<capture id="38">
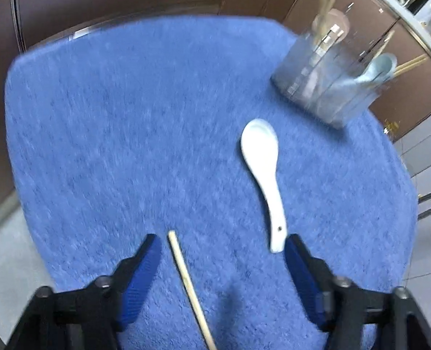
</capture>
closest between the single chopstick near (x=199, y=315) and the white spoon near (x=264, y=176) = single chopstick
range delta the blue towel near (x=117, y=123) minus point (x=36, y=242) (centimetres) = 7
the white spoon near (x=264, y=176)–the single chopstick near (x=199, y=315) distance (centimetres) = 14
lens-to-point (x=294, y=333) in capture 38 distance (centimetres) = 17
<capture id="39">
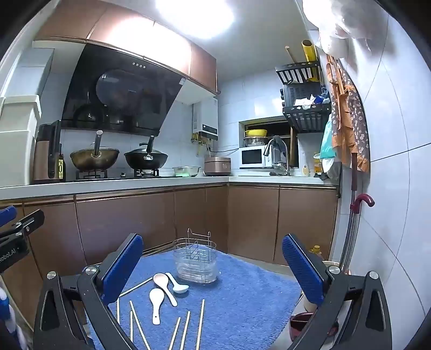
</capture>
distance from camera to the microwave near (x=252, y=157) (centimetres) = 184
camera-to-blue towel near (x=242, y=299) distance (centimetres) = 40
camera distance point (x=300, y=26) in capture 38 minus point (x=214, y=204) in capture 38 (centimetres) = 72
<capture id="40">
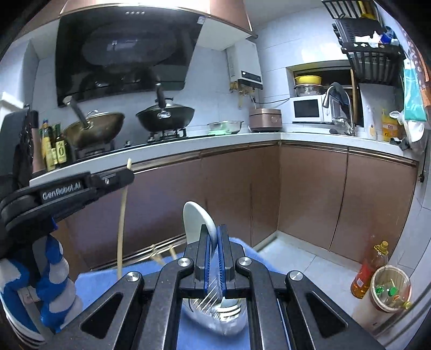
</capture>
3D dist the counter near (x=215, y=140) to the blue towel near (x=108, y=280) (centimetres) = 66
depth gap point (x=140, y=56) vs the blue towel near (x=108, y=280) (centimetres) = 28
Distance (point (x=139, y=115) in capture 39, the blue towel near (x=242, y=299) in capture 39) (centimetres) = 134
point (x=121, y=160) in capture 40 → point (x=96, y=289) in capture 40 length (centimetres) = 41
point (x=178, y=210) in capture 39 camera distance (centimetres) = 99
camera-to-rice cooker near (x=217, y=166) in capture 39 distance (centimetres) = 178
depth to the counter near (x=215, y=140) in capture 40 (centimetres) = 67
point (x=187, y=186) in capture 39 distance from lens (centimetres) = 104
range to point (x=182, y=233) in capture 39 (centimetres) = 102
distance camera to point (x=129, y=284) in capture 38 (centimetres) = 7
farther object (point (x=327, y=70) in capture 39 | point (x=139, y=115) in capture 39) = point (x=139, y=115) in capture 39
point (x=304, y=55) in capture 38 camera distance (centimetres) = 25
